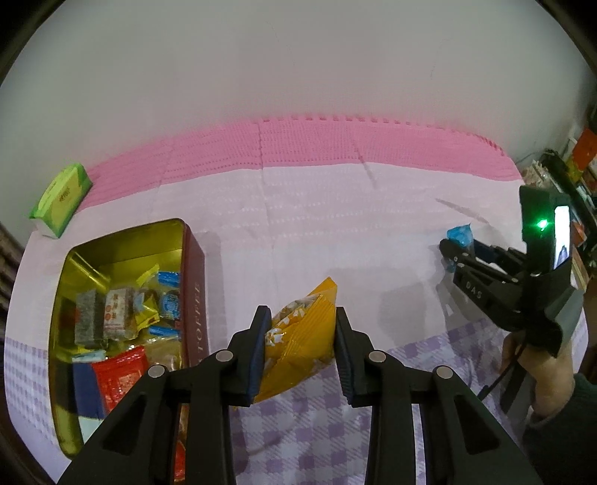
<question>which one closer to camera, the surface at (269, 371) or the surface at (313, 269)? Tell me briefly.</question>
<answer>The surface at (269, 371) is nearer.</answer>
<question>which one closer to camera, the surface at (281, 192) or the surface at (402, 150)? Tell me briefly.</question>
<answer>The surface at (281, 192) is nearer.</answer>
<question>which one closer to camera, the surface at (283, 196) or the surface at (127, 289)? Tell me briefly.</question>
<answer>The surface at (127, 289) is nearer.</answer>
<question>Say the depth of the surface at (205, 329). Tell me briefly.</question>
<answer>Depth: 0.178 meters.</answer>
<question>Find the distance between the surface at (205, 329) and the surface at (281, 192). Tell me briefly.</question>
<answer>I'd say 0.176 meters.</answer>
<question>How long would a straight line from the surface at (269, 371) to the surface at (127, 289) be? Tell me briefly.</question>
<answer>~0.174 meters</answer>
<question>For the log: distance between the surface at (283, 196) and the surface at (402, 150)? Tell me briefly.</question>
<answer>About 0.231 meters apart.</answer>
